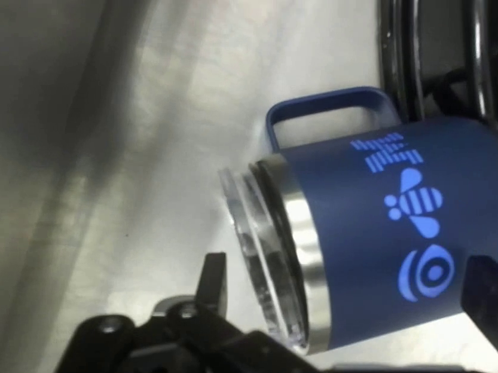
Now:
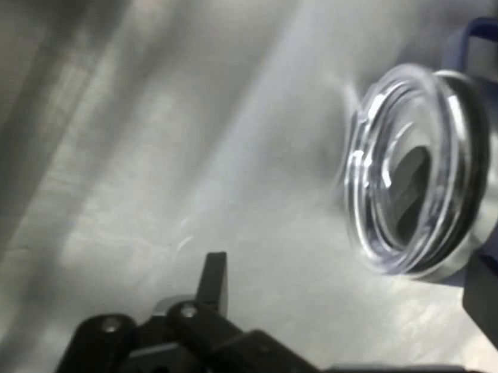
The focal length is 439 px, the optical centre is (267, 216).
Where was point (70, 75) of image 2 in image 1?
[61, 249]
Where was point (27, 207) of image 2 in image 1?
[40, 368]
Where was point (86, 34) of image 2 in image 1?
[70, 213]
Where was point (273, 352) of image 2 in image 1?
on the gripper
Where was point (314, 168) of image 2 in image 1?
hidden
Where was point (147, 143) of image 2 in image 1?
[137, 290]
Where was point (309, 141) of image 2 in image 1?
hidden
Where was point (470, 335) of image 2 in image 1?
out of view
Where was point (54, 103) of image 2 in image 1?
[51, 274]
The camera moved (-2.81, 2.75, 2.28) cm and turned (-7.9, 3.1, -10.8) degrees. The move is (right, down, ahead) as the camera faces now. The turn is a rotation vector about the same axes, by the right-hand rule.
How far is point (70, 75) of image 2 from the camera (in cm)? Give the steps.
Match in image 1: (61, 249)
Lens distortion: small
With the camera's turn undone = (61, 249) rotated by (7.9, -3.1, 10.8) degrees = (33, 146)
Shift in y = 146 - 75 = 71 px
Pixels from centre = 146 - 216 = -70 px
Depth = (focal length · move down - pixels from centre · move ahead) / shift = (439 · 2.75 - (-70) · 2.28) / 71 = (1207.25 - (-159.6)) / 71 = 1366.85 / 71 = 19.3 cm
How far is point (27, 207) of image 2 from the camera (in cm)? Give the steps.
Match in image 1: (40, 368)
Lens distortion: small
With the camera's turn undone = (40, 368) rotated by (7.9, -3.1, 10.8) degrees = (-2, 260)
Shift in y = 260 - 207 = 53 px
Pixels from centre = 260 - 216 = 44 px
Depth = (focal length · move down - pixels from centre · move ahead) / shift = (439 · 2.75 - 44 · 2.28) / 53 = (1207.25 - 100.32) / 53 = 1106.93 / 53 = 20.9 cm
